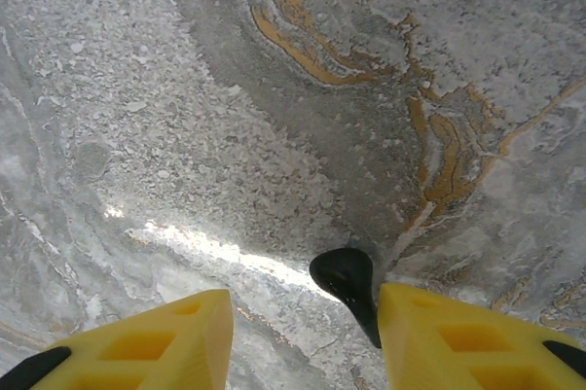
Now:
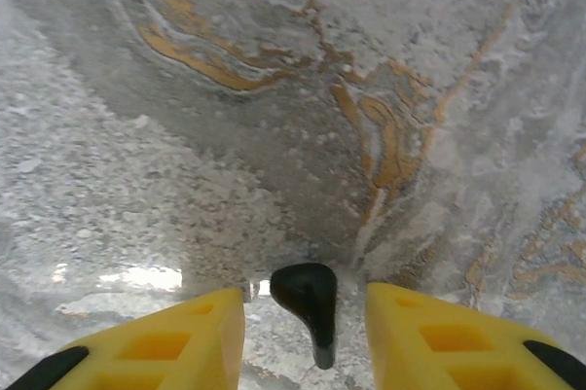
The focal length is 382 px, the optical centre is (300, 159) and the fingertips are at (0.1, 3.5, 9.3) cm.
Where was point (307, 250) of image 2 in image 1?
[348, 239]
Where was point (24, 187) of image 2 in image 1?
[127, 123]
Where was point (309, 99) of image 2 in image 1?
[384, 105]
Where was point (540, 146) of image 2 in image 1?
out of view
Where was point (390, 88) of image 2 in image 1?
[463, 111]
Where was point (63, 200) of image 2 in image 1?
[154, 142]
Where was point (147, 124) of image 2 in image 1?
[238, 93]
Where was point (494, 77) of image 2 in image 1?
[569, 124]
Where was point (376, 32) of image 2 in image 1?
[462, 57]
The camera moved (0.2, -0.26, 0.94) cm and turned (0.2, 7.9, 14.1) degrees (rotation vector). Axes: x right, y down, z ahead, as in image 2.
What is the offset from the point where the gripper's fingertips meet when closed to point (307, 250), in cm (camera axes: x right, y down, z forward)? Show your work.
In image 1: (348, 239)
Lens distortion: small
Without the rotation = (348, 239) rotated by (-0.2, -7.9, -14.1) degrees = (314, 232)
Shift in y = 232 - 250 = -18 px
Pixels from centre = 232 - 159 = 73 px
Depth = (focal length × move down - pixels from centre × move ahead) / shift = (382 × (-0.26) - 73 × 0.94) / (-18) = (-99.32 - 68.62) / (-18) = -167.94 / (-18) = 9.3 cm
Right of the camera = (x - centre x) × depth / focal length = (307 - 300) × 9.3 / 382 = 0.2 cm
Down from the camera = (y - centre y) × depth / focal length = (250 - 159) × 9.3 / 382 = 2.2 cm
Offset = (right, down, depth) - fingertips = (0.2, 2.2, 9.3) - (0.1, 3.5, 9.3) = (0.1, -1.3, 0.0) cm
Between the fingers? maybe
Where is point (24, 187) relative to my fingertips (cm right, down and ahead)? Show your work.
In image 1: (127, 123)
Lens distortion: small
Without the rotation = (127, 123) rotated by (-0.2, -7.9, -14.1) degrees = (56, 175)
Shift in x = 56 - 24 = 32 px
Pixels from centre = 56 - 300 = -244 px
Depth = (focal length × move right - pixels from centre × move ahead) / shift = (382 × 0.2 - (-244) × 0.94) / 32 = (76.4 - (-229.36)) / 32 = 305.76 / 32 = 9.6 cm
Right of the camera = (x - centre x) × depth / focal length = (24 - 300) × 9.6 / 382 = -6.9 cm
Down from the camera = (y - centre y) × depth / focal length = (187 - 159) × 9.6 / 382 = 0.7 cm
Offset = (right, down, depth) - fingertips = (-6.9, 0.7, 9.6) - (0.1, 3.5, 9.3) = (-7.0, -2.8, 0.3) cm
Between the fingers? no
